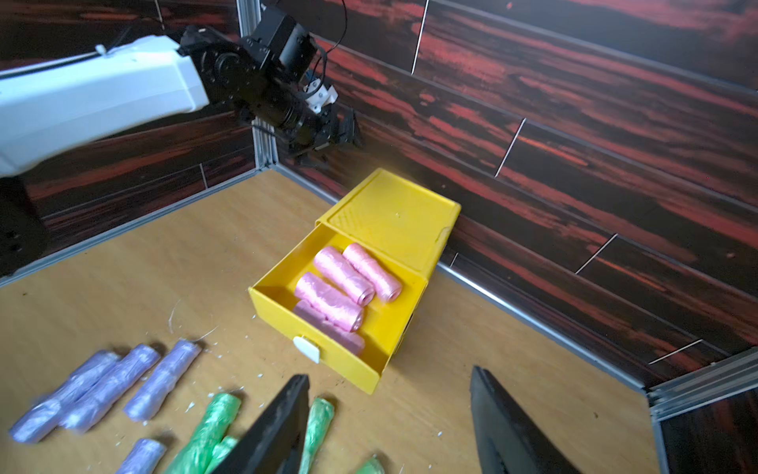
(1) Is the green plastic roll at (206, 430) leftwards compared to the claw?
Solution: Yes
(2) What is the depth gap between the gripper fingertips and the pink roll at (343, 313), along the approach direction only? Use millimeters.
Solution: 213
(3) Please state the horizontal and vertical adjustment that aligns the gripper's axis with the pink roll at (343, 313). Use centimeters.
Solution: 5.7 to the left; 16.0 down
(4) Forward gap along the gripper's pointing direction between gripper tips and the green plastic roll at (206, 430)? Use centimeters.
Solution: 14.6
